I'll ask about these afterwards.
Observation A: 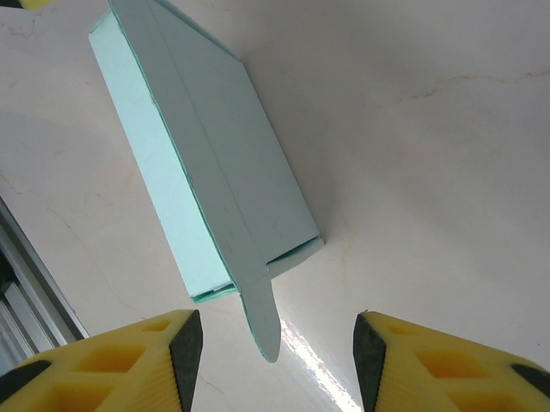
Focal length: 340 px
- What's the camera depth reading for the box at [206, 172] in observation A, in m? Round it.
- 0.15 m
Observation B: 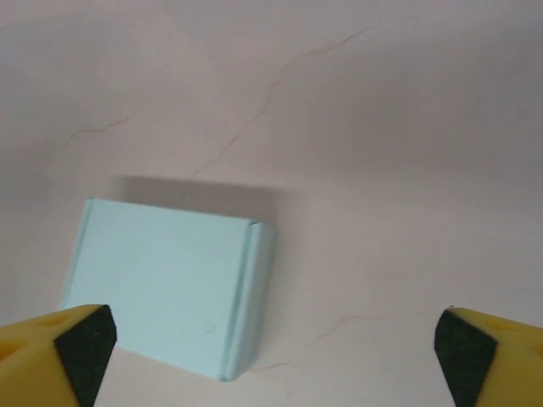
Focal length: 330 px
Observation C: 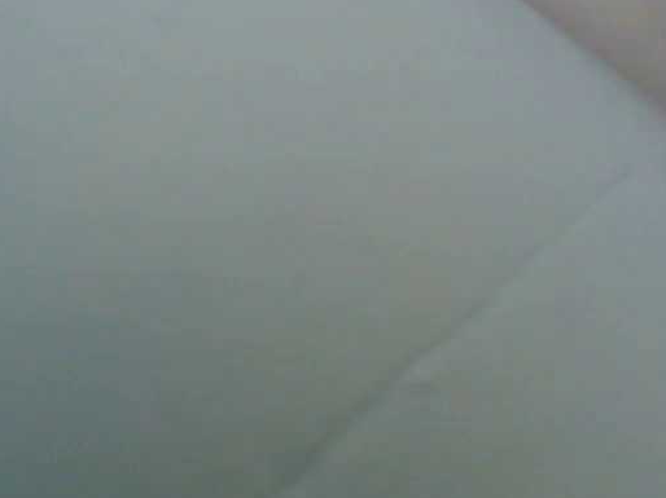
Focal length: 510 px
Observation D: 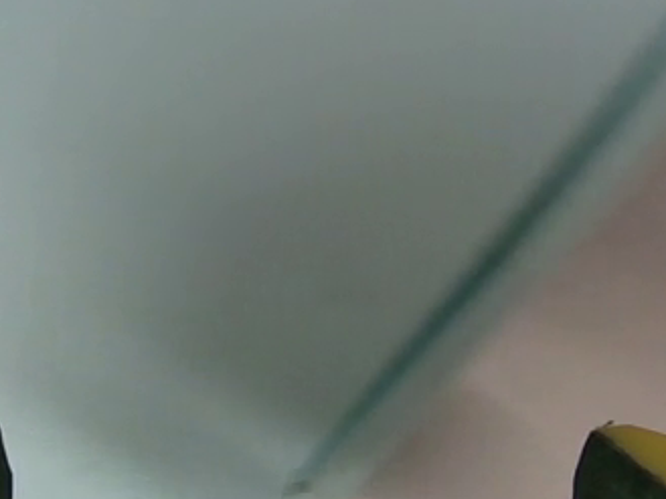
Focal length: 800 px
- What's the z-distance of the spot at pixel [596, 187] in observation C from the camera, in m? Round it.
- 0.09 m
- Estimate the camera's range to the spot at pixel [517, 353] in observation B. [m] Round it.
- 0.07 m
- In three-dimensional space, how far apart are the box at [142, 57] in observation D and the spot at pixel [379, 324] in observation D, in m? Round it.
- 0.07 m
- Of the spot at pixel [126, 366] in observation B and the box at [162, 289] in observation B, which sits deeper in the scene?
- The spot at pixel [126, 366] in observation B
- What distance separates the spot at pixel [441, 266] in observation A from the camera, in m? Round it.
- 0.21 m
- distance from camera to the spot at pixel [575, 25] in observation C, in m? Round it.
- 0.09 m
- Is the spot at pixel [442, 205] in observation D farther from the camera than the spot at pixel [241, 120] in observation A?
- No
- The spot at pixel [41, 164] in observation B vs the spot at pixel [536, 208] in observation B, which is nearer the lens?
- The spot at pixel [536, 208] in observation B
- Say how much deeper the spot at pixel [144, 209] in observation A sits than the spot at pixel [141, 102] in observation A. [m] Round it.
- 0.15 m
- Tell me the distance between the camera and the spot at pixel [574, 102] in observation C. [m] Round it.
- 0.09 m
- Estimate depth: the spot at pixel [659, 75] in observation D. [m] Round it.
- 0.16 m
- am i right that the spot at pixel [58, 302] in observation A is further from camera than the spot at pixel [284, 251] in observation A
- Yes
